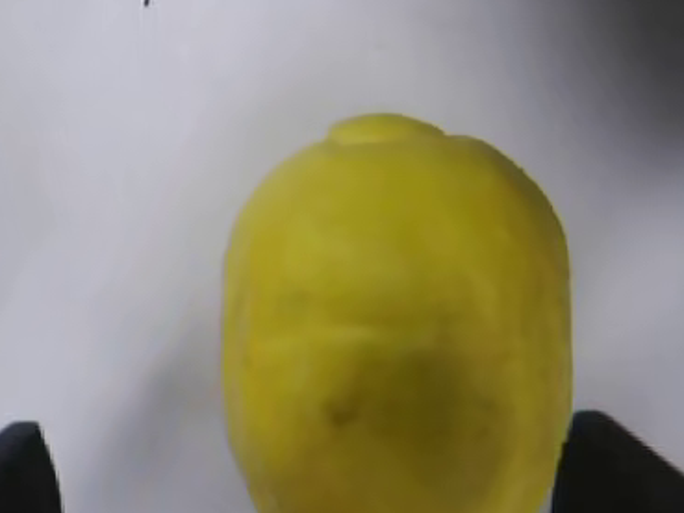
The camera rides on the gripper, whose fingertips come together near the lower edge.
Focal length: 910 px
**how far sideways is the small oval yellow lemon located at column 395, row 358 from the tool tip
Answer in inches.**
right by 0.5 inches

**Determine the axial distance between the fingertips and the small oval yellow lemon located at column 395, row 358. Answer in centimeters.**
1.5 centimeters

